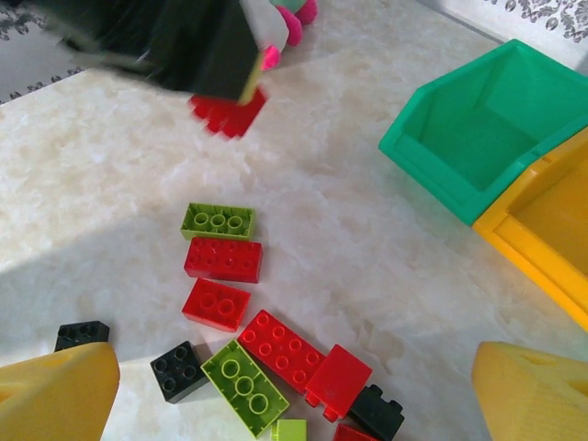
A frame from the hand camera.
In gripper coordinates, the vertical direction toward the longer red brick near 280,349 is down.
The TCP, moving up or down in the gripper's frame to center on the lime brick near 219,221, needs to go 7.4 cm down.
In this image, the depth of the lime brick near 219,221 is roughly 34.1 cm.
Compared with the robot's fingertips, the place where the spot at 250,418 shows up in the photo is lower.
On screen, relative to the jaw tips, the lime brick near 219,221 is higher.
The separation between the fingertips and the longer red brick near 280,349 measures 18.8 cm.
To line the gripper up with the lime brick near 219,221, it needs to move 7.0 cm to the left.
